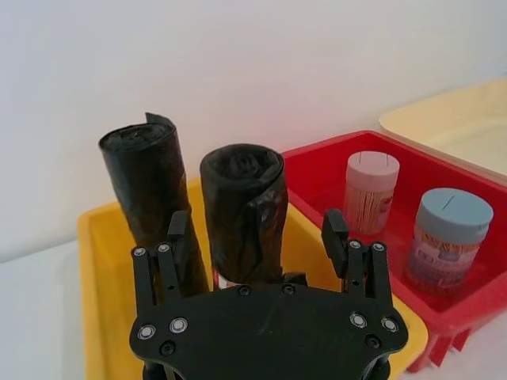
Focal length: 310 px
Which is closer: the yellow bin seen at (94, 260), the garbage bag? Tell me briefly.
The garbage bag, by the look of it.
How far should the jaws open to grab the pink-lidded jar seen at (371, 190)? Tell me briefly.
roughly 1.8 inches
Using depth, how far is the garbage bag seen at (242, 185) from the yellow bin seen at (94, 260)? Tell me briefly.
approx 6.8 inches
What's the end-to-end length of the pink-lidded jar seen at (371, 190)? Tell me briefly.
close to 3.5 inches
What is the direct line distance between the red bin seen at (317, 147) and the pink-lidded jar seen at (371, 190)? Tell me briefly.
Somewhere around 4.0 inches.
